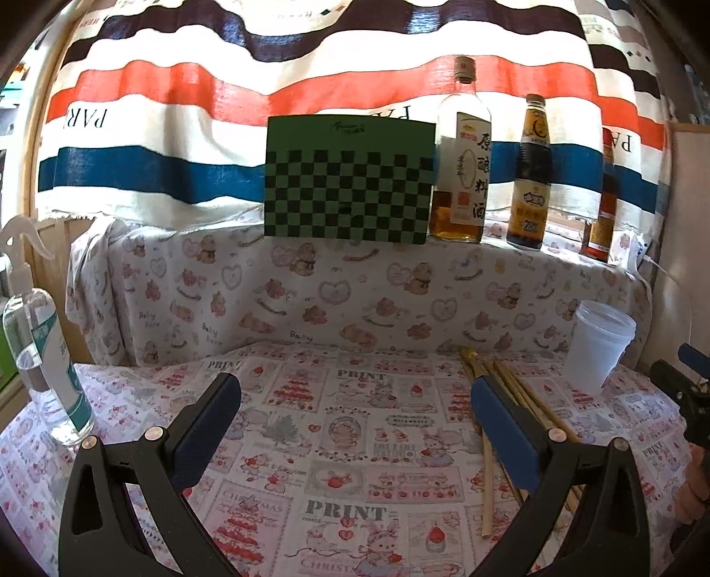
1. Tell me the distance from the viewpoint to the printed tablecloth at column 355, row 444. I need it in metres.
I'd estimate 0.201 m.
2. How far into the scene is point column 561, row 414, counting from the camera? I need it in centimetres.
Maybe 21.6 cm.
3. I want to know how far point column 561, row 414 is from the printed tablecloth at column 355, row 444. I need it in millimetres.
I'd say 229 mm.
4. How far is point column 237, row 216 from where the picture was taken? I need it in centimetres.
Close to 34.4 cm.
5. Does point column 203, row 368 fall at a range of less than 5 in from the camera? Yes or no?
no
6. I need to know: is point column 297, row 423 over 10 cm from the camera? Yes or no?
yes
